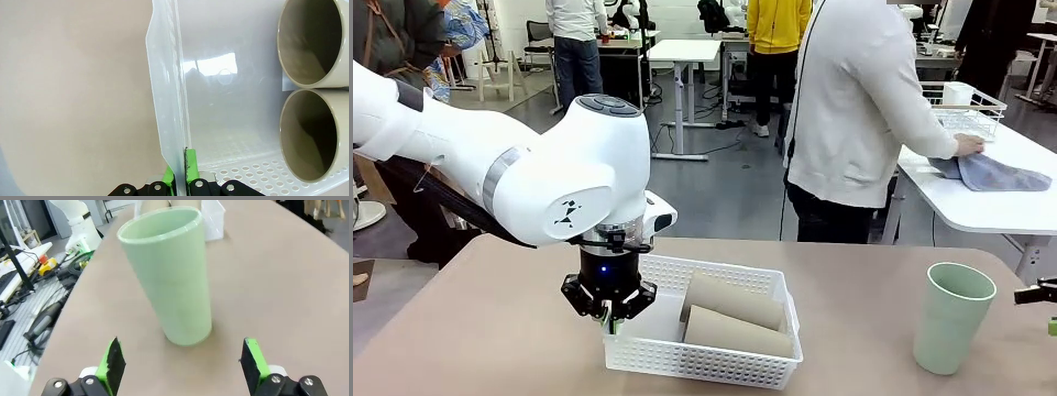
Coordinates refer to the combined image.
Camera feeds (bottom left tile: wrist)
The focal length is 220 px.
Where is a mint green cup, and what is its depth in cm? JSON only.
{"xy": [168, 275], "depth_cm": 20.4}
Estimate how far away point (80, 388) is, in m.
0.083
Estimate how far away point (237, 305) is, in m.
0.319
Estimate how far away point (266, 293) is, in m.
0.325
